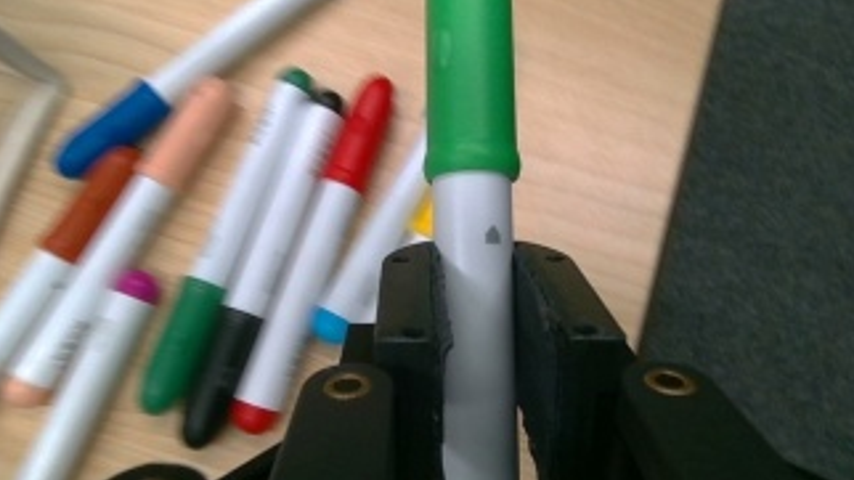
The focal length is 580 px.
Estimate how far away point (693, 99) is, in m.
0.229
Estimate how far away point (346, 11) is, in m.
0.243
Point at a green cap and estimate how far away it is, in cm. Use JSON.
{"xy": [473, 141], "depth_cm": 10.2}
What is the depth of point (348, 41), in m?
0.239
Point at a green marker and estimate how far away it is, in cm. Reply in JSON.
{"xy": [186, 332], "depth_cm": 19.5}
